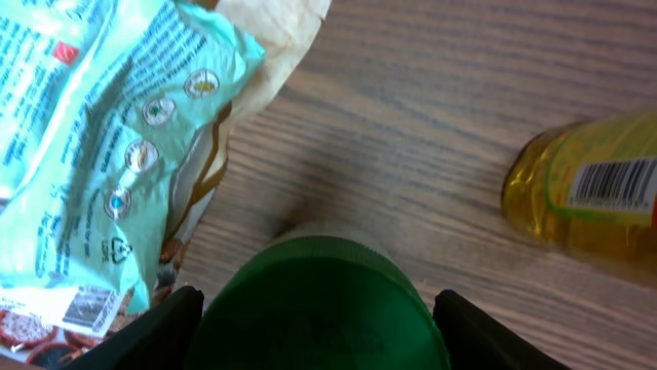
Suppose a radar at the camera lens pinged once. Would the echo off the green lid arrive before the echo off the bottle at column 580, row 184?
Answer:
yes
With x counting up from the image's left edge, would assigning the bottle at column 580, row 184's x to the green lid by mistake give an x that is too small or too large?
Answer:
too large
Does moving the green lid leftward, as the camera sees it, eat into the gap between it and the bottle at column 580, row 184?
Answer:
no
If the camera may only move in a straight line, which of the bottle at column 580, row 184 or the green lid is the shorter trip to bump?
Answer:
the green lid
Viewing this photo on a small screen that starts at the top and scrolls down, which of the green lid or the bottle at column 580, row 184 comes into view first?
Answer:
the bottle
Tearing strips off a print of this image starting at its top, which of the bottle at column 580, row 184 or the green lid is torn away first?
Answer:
the bottle
